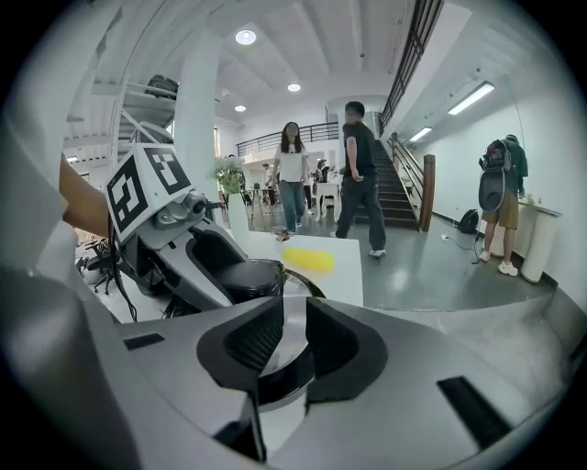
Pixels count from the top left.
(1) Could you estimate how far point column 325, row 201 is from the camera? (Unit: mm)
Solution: 2937
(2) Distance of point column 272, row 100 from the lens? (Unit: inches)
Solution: 209.1
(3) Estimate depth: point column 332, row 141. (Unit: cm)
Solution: 563.5
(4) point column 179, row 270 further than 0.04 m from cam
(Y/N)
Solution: Y.
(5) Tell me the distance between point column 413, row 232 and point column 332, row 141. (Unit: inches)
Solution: 218.5
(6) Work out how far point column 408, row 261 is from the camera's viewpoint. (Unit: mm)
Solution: 1225
